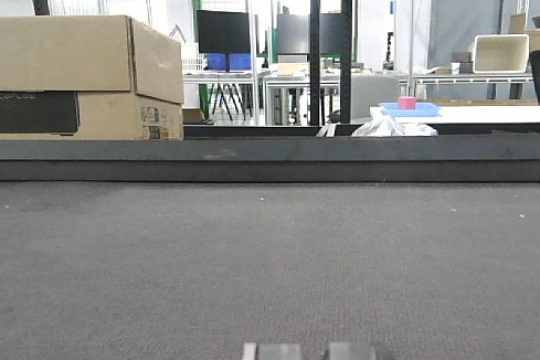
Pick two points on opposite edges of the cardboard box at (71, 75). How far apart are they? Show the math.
Actual span ≈ 21.5 cm
Opposite edges: (71, 17), (71, 138)
Apparent span = 138 - 17 = 121 px
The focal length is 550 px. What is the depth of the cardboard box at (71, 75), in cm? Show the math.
Distance = focal length × actual span / apparent span = 550 × 21.5 / 121 = 97.7 cm
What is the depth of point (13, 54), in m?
0.957
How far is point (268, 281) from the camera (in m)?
0.593
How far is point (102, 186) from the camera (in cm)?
102.2
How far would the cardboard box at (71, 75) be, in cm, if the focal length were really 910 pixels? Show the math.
Distance = focal length × actual span / apparent span = 910 × 21.5 / 121 = 161.7 cm
